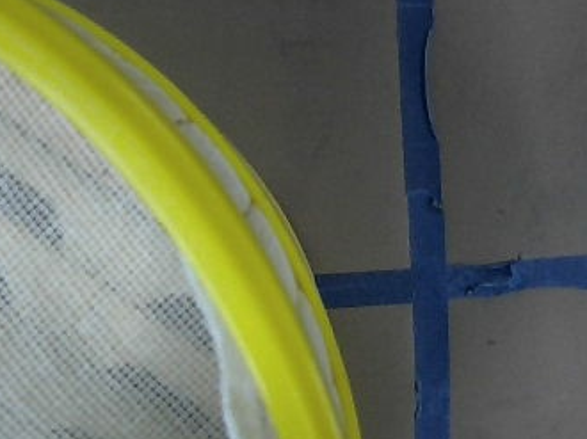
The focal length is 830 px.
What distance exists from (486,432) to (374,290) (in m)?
0.053

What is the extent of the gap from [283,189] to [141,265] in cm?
7.0

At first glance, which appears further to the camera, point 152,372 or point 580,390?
point 580,390

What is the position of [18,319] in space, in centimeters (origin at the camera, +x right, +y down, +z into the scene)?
(-5.8, 2.1, 17.2)

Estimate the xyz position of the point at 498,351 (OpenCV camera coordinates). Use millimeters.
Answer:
(58, 37, 236)

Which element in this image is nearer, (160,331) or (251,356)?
(251,356)

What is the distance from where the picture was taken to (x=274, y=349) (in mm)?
115

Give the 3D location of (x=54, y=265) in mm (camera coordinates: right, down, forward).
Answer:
(-50, 10, 170)

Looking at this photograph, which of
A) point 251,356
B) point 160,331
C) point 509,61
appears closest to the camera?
point 251,356

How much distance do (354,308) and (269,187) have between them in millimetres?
42

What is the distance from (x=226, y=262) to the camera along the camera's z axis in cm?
11.5

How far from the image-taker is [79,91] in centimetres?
11.4

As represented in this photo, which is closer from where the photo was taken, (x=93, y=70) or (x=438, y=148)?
(x=93, y=70)

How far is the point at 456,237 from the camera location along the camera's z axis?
0.232 m

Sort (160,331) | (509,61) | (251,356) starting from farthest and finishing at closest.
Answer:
(509,61)
(160,331)
(251,356)

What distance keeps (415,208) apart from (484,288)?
1.18 inches

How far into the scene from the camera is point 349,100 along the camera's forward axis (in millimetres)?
226

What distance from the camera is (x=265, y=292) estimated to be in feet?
0.381

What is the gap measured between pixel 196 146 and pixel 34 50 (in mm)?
26

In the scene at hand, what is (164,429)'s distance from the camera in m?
0.171

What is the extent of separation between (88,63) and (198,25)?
4.35 inches

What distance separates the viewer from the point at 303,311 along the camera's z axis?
0.130 metres

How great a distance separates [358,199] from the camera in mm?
230
